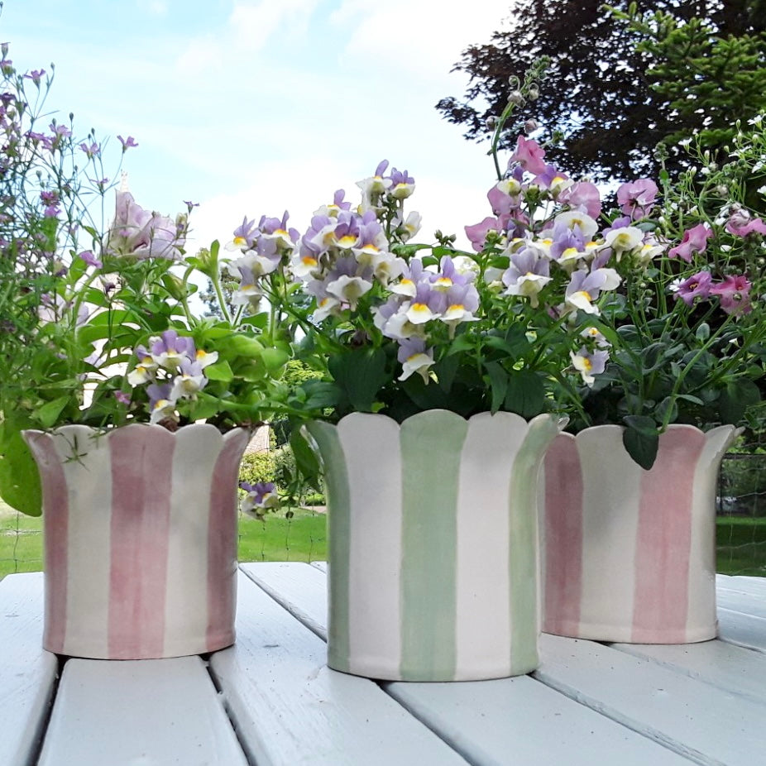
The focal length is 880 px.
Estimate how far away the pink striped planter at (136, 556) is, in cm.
65.0
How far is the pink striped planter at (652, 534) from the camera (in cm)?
74.1
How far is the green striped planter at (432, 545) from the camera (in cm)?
59.8
